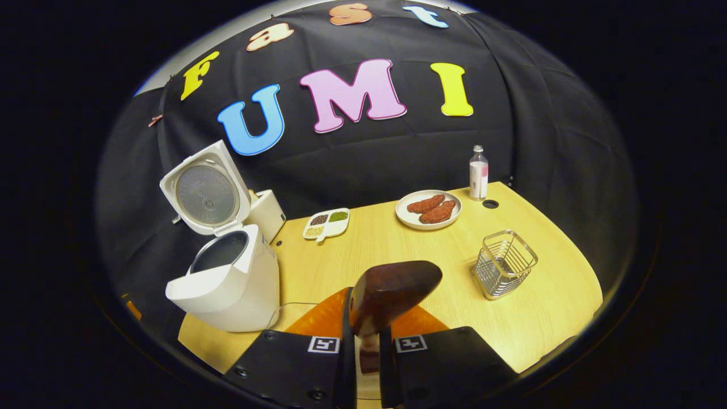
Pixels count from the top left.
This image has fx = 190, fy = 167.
The distance from the camera to the cooker at 227,278 comes out to 0.204 m.
The distance from the camera to the spot at pixel 448,179 is 0.743 m.
The white box at 267,213 and the small bottle at 478,172 differ in depth, and the closer of them is the small bottle.
Of the spot at pixel 312,115 and the spot at pixel 492,279, the camera is closer to the spot at pixel 492,279.
Between the spot at pixel 243,199 and the spot at pixel 263,87, the lens is nearest to the spot at pixel 243,199.
From the look of it, the spot at pixel 277,105 is 0.524 m from the camera.
The spot at pixel 424,117 has a depth from the camera of 0.599 m.
From the cooker at 227,278 to the small bottle at 478,172 it is 0.675 m.
